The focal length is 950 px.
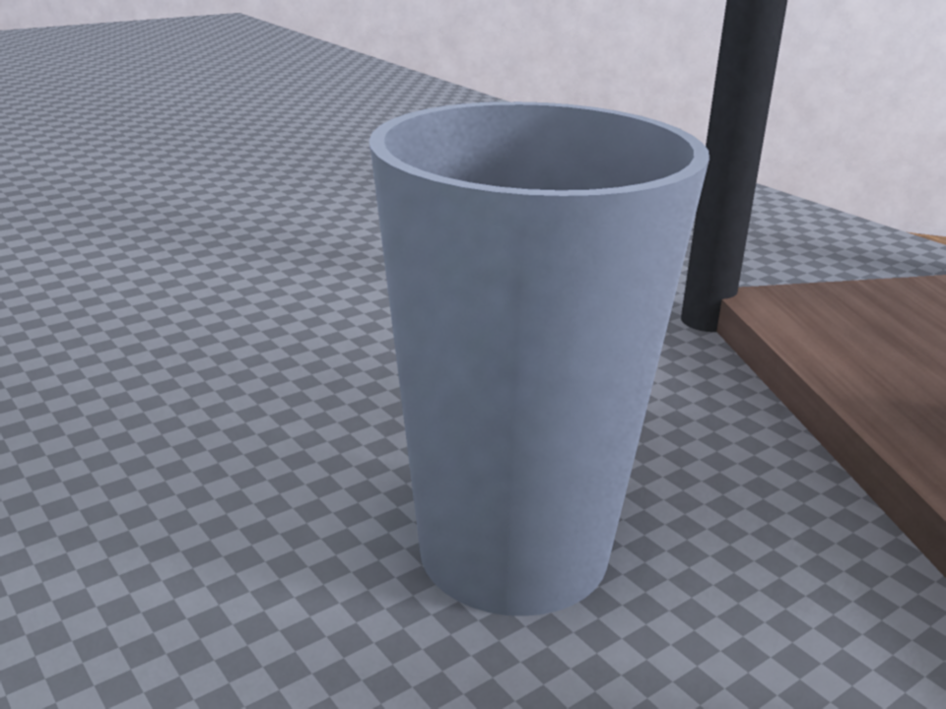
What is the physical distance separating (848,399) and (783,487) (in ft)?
0.135

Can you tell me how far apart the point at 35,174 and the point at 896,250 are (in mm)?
447

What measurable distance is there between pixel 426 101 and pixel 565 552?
1.724 feet

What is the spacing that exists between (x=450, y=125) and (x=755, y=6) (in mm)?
146

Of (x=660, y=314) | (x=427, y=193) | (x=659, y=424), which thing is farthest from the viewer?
(x=659, y=424)

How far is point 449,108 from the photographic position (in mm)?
224

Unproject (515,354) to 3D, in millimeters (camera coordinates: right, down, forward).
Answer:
(8, 0, 189)

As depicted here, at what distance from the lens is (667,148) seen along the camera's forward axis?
213 mm

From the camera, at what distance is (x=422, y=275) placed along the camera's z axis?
189mm

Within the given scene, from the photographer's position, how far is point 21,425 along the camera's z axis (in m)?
0.299

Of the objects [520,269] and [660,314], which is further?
[660,314]

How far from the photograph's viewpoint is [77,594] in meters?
0.233

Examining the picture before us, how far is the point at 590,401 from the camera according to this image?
198mm

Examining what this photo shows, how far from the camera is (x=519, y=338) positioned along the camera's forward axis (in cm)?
18.6

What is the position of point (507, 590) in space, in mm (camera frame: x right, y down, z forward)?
(8, 56, 226)

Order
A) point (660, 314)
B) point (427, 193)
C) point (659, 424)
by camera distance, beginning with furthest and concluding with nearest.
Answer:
point (659, 424), point (660, 314), point (427, 193)

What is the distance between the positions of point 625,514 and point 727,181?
140 millimetres

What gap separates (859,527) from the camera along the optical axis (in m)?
0.265

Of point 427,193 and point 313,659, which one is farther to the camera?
point 313,659

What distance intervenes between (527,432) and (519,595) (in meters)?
0.049

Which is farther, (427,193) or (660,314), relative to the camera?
(660,314)

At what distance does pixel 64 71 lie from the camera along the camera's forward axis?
748mm

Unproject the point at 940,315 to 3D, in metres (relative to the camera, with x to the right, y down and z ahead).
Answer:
(0.175, -0.015, 0.356)
